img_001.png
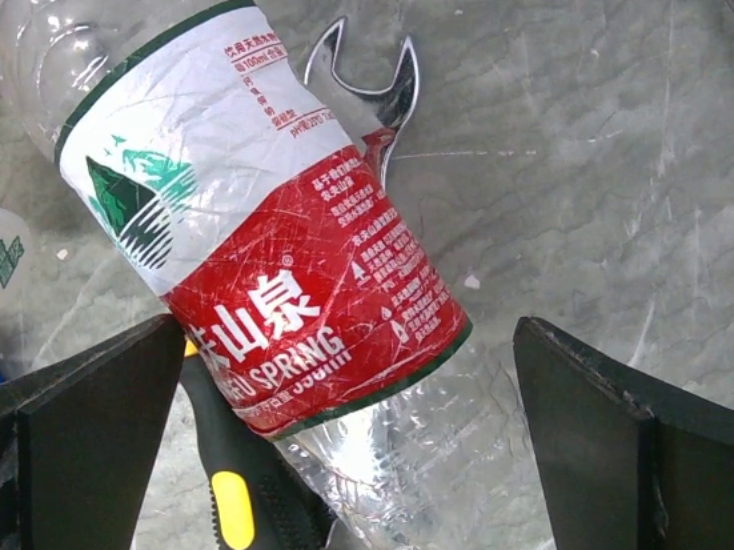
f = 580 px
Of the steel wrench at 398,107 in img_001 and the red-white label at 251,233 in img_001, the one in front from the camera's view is the red-white label.
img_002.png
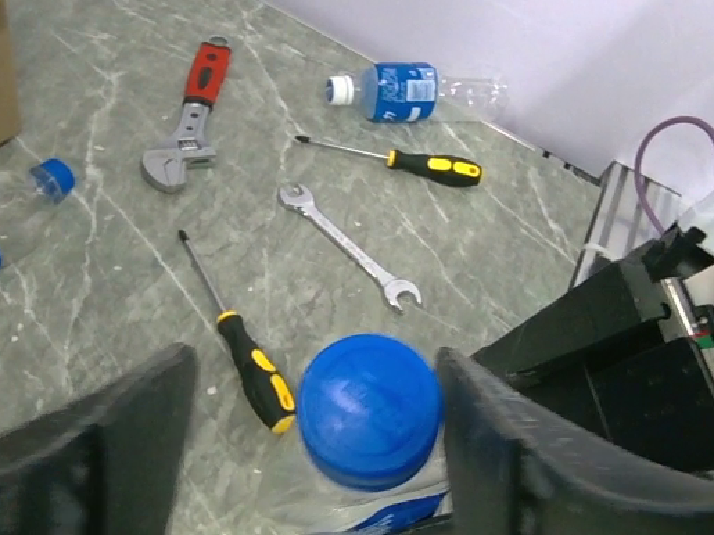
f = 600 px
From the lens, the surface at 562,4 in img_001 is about 14.8 cm away.
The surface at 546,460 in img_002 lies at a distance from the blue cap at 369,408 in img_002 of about 4.3 cm.
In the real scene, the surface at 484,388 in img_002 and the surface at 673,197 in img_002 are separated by 74.9 cm, point to point.
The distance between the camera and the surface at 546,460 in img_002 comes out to 7.8 cm.
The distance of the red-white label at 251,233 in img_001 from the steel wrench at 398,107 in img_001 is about 7.0 cm.
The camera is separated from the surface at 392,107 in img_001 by 15.9 cm.
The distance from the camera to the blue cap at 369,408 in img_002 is 11.4 cm.
